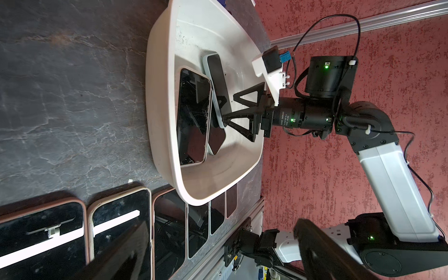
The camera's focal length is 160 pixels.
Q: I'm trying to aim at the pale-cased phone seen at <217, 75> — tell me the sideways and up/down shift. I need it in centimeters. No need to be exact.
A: Pointing the fingers straight at the pale-cased phone seen at <217, 75> calls for a shift of 1 centimetre left and 5 centimetres up.
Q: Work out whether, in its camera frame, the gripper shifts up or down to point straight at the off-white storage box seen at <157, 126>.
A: Per the wrist feed, pointing the jaws at the off-white storage box seen at <157, 126> needs a move up.
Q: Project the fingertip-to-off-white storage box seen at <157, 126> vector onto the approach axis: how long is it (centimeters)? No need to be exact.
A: The approach-axis offset between the TCP and the off-white storage box seen at <157, 126> is 11 centimetres.
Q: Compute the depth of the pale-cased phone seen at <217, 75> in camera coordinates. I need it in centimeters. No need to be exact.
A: The distance from the camera to the pale-cased phone seen at <217, 75> comes out to 35 centimetres.
